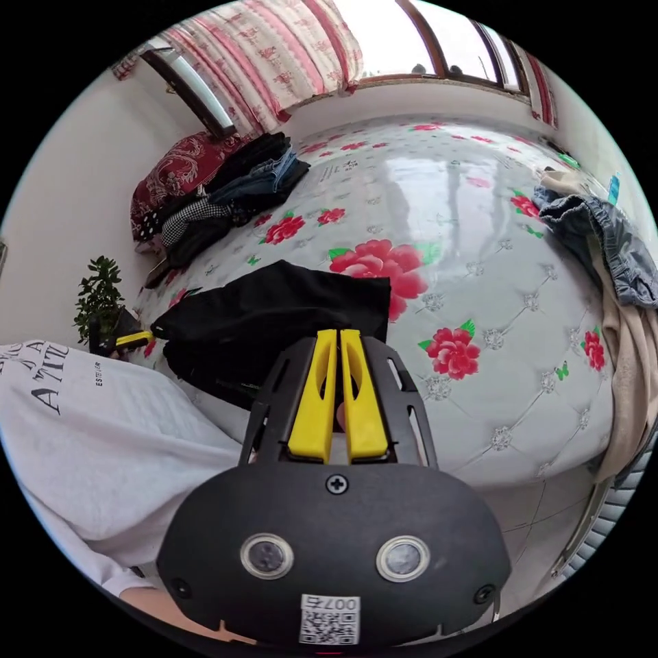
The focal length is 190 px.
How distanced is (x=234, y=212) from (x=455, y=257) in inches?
31.32

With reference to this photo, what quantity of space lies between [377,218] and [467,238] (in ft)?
0.644

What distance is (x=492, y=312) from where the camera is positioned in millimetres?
218

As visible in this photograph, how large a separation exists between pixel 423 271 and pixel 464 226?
0.159 m

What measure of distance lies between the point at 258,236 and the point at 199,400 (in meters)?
0.487

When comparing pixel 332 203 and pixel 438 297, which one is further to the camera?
pixel 332 203

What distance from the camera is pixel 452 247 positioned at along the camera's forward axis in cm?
28.1

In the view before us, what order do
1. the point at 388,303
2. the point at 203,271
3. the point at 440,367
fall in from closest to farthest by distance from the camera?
the point at 440,367
the point at 388,303
the point at 203,271

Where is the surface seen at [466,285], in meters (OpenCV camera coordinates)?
(0.210, -0.079, 0.247)

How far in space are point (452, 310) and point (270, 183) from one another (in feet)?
2.157

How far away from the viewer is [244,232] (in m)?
0.590

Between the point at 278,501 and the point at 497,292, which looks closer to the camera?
the point at 278,501

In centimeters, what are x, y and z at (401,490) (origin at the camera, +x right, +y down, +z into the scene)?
(2.0, 4.3, 4.2)

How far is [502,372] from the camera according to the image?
0.186 m

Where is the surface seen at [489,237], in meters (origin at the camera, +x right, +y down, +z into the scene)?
(0.302, -0.188, 0.260)

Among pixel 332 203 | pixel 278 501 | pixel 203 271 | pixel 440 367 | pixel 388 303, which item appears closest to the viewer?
pixel 278 501

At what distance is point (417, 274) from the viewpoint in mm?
285

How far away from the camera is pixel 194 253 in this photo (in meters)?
0.670

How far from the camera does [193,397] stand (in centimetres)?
35.8

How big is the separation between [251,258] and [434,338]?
1.606 ft

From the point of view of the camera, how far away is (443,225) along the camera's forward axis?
0.305m

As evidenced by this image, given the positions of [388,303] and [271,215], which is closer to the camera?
[388,303]

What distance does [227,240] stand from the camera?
62.2cm
